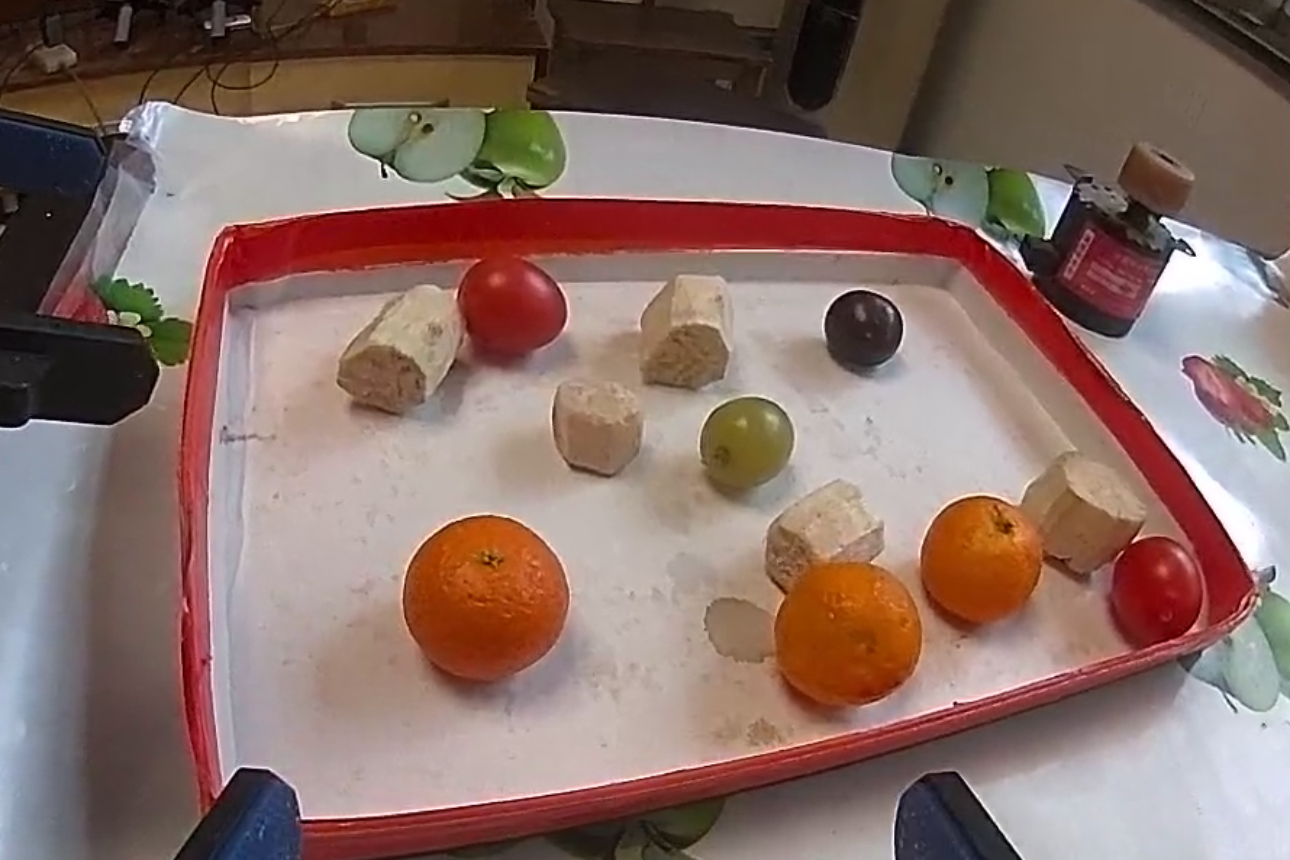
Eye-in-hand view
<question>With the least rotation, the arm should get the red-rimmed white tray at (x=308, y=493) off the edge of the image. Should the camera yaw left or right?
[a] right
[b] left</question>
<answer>a</answer>
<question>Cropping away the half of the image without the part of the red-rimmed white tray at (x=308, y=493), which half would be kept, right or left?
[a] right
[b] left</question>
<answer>b</answer>
